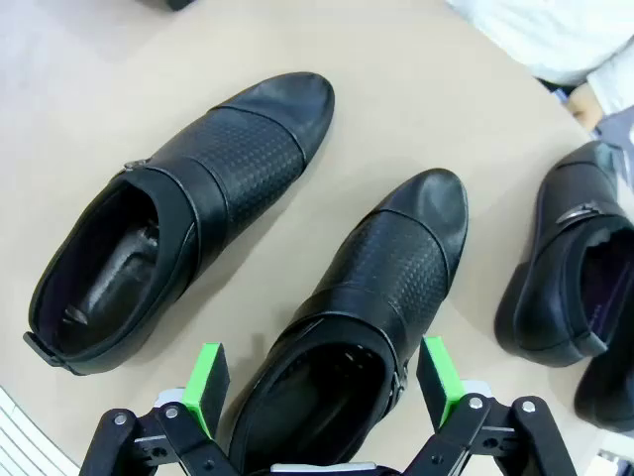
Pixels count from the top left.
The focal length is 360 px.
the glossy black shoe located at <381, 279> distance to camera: 20 centimeters
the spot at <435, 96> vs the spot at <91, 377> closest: the spot at <91, 377>
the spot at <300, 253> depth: 27 centimeters
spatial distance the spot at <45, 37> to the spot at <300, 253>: 36 centimeters
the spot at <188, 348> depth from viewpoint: 24 centimeters
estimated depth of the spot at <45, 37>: 26 centimeters
